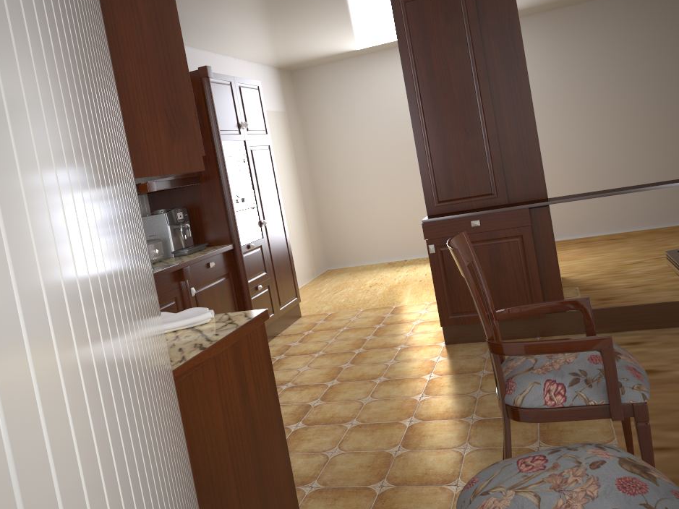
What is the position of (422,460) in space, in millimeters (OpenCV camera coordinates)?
(328, 811, 2601)

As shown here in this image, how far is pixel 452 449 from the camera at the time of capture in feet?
8.70

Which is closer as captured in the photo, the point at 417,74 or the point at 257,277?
the point at 417,74

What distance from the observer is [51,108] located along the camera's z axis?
17.5 inches

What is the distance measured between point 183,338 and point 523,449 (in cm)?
148

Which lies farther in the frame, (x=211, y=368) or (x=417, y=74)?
(x=417, y=74)

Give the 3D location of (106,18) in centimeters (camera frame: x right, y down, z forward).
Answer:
(-53, -54, 141)

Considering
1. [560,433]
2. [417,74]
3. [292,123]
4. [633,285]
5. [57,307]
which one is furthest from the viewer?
[292,123]

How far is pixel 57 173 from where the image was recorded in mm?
421

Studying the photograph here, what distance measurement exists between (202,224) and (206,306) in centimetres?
69

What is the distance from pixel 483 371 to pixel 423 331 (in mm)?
974

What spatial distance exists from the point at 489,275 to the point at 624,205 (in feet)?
12.2

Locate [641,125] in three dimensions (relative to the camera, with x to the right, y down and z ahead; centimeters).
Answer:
(313, -134, 660)

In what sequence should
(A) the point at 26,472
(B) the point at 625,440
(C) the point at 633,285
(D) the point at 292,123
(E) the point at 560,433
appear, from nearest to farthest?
(A) the point at 26,472
(B) the point at 625,440
(E) the point at 560,433
(C) the point at 633,285
(D) the point at 292,123

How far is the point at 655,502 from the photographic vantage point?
1.07 meters

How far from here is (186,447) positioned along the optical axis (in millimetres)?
1381

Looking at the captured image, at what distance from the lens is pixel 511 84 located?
12.3 ft

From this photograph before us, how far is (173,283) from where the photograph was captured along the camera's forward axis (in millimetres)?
3722

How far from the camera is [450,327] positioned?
400 centimetres

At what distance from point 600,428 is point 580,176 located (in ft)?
15.7

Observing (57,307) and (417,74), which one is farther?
(417,74)

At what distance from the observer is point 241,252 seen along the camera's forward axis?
441 centimetres

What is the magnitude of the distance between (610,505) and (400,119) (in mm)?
6558
